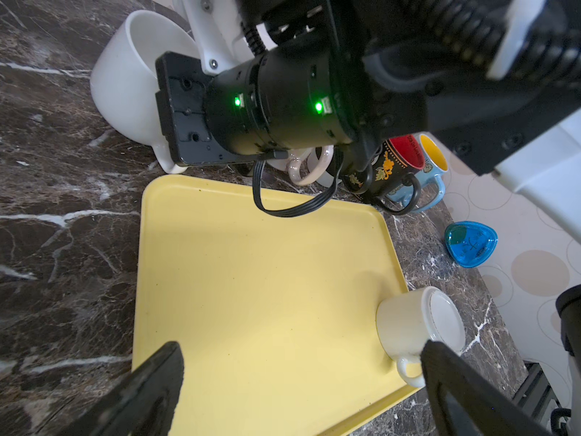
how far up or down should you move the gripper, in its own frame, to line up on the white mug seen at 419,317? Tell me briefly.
Go 5.8 inches down.

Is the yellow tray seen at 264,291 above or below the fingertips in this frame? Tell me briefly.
In the frame, the yellow tray seen at 264,291 is above the fingertips.

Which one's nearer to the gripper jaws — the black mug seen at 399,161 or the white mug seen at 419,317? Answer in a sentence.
Considering the black mug seen at 399,161 and the white mug seen at 419,317, the one nearest the gripper tips turns out to be the white mug.

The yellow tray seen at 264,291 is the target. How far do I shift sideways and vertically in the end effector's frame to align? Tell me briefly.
You'd move 1.7 inches to the left and 4.2 inches down.

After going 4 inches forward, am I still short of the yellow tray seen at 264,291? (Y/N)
Y

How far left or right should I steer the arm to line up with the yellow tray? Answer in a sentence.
The left-right offset of the yellow tray with respect to the end effector is 1.7 inches to the left.

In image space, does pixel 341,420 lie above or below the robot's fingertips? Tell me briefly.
Pixel 341,420 appears below the robot's fingertips in the picture.

